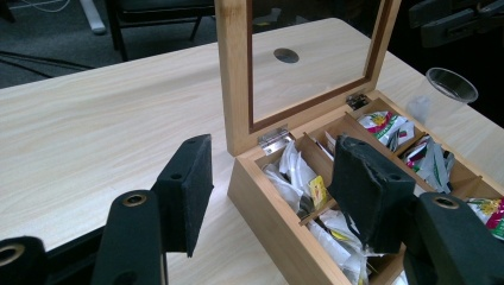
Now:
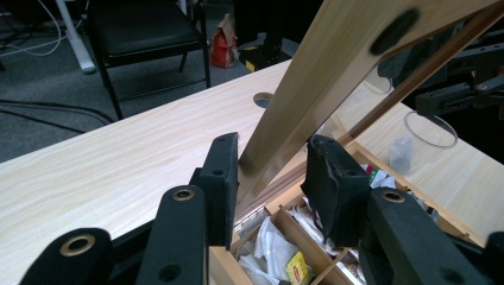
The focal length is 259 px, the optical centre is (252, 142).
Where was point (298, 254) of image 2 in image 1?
[319, 178]
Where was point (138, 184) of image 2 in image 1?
[160, 115]
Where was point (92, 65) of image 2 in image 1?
[102, 26]
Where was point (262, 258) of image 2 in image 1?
[286, 173]
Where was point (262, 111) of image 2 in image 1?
[283, 65]
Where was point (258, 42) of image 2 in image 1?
[272, 18]
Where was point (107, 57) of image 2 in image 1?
[121, 13]
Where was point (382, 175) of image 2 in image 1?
[401, 120]
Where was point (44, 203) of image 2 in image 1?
[70, 122]
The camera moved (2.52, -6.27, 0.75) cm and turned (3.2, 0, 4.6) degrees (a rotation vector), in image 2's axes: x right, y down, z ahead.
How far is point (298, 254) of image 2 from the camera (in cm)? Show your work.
In image 1: (319, 178)
Lens distortion: small
Corrected for the turn = (319, 178) rotated by (-3.2, 0, -4.6) degrees = (323, 187)
Parallax in y = 187 - 254 = -67 px
Pixels from centre = 187 - 142 = 45 px
Depth = (focal length * move down - pixels from centre * move ahead) / parallax = (259 * (-6.27) - 45 * 0.75) / (-67) = (-1623.93 - 33.75) / (-67) = -1657.68 / (-67) = 24.7 cm
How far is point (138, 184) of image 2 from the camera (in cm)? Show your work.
In image 1: (160, 115)
Lens distortion: small
Corrected for the turn = (160, 115) rotated by (-3.2, 0, -4.6) degrees = (159, 137)
Parallax in y = 137 - 184 = -47 px
Pixels from centre = 137 - 142 = -5 px
Depth = (focal length * move down - pixels from centre * move ahead) / parallax = (259 * (-6.27) - (-5) * 0.75) / (-47) = (-1623.93 - (-3.75)) / (-47) = -1620.18 / (-47) = 34.5 cm
